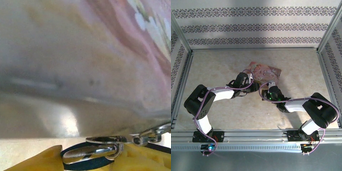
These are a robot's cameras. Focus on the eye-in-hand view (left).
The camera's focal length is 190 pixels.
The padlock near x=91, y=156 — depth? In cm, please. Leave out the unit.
7.8
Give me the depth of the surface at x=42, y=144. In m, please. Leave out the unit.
0.154
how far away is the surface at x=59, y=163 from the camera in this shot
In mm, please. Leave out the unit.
74
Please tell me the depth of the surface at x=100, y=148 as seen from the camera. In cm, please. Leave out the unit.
7.8
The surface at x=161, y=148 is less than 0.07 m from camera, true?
No.
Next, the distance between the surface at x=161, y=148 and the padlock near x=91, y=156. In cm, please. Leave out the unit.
8.1
